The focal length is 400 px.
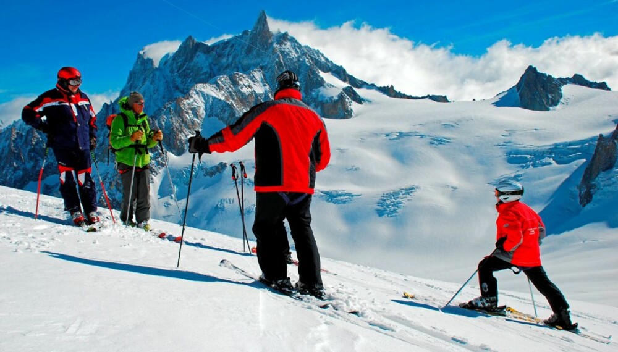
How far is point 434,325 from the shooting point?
355 cm

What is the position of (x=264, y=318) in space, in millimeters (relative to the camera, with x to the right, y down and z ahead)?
(-261, 845, 2389)

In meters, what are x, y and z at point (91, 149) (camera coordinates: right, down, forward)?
(-3.60, -0.43, 6.68)

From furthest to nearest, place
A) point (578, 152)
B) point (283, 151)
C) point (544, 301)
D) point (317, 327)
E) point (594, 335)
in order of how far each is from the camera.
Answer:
point (578, 152) → point (544, 301) → point (594, 335) → point (283, 151) → point (317, 327)

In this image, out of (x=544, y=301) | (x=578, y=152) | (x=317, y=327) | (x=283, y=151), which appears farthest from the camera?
(x=578, y=152)

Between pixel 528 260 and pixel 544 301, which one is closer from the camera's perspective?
pixel 528 260

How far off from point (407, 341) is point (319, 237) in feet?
221

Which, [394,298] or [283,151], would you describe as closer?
[283,151]

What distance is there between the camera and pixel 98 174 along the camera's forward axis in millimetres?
8016

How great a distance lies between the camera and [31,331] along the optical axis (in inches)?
65.6

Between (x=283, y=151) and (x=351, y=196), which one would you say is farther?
(x=351, y=196)

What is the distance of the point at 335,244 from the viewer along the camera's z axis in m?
67.2

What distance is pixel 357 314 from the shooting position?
10.8 ft

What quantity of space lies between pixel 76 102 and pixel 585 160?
82.1 metres

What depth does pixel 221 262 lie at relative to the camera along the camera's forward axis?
15.5 feet

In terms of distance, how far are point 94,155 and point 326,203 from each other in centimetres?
7168

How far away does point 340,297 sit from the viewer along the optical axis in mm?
3840

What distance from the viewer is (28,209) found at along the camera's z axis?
7098mm

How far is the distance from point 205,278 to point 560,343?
11.4ft

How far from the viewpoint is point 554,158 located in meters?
73.3

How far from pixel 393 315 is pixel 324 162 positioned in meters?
1.78

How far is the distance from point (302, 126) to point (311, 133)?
0.42ft

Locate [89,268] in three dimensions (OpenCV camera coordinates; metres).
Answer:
(-1.69, 0.71, 3.12)
